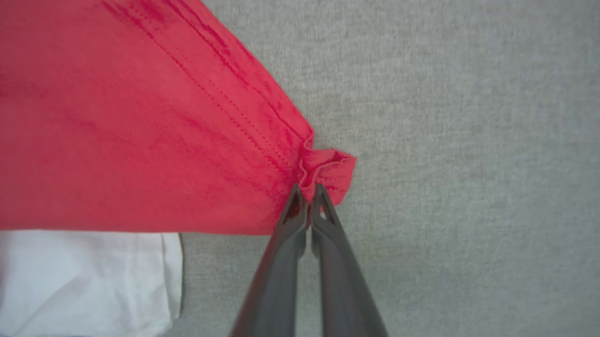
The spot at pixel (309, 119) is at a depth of 0.109 m.
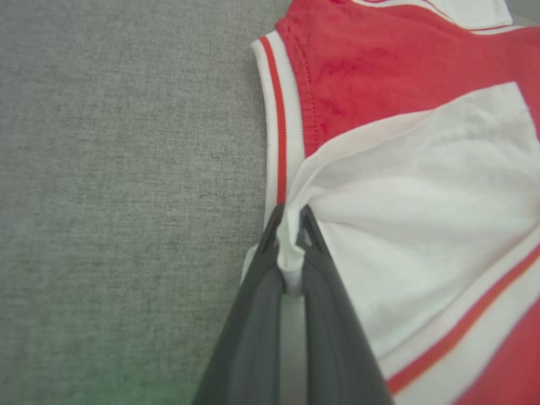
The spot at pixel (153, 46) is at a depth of 0.116 m.
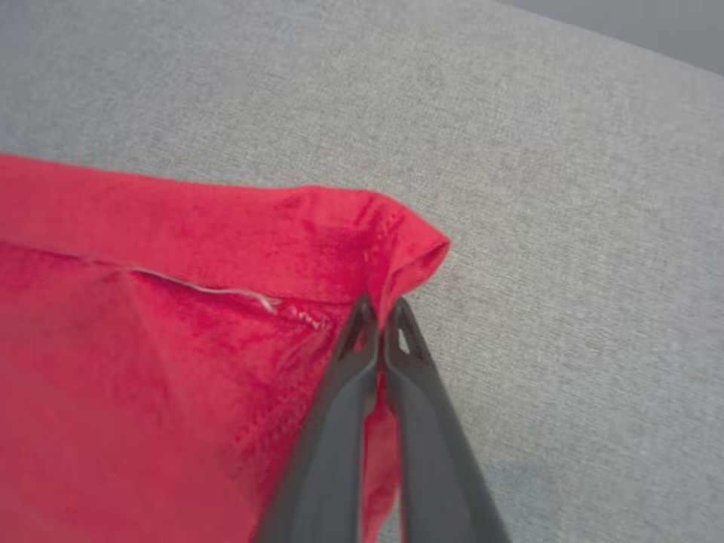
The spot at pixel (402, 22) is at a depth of 0.224 m.
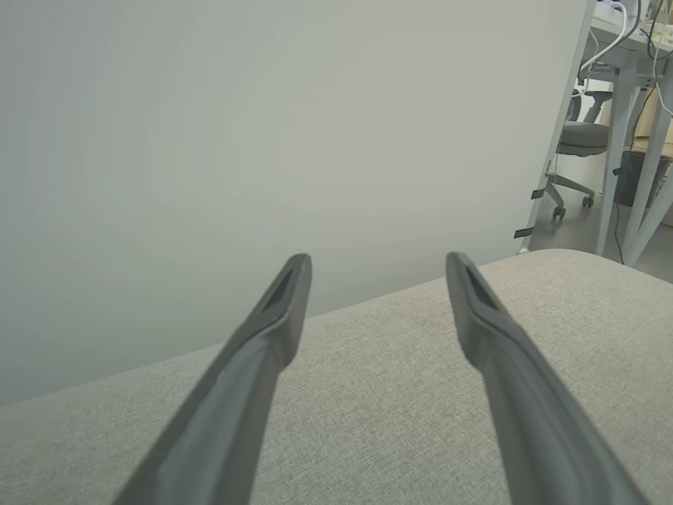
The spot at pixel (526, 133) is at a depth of 0.613 m.
